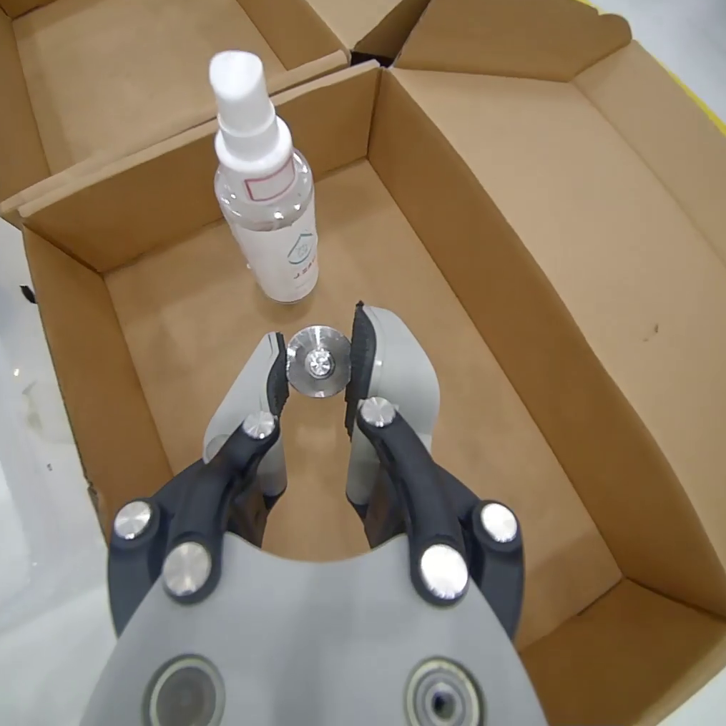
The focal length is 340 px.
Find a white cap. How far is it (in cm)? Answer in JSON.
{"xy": [242, 96], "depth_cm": 9.5}
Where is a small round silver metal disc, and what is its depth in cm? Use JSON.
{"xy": [317, 370], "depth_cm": 13.1}
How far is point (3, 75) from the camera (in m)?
0.240
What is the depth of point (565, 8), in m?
0.210
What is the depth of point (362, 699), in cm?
4.4
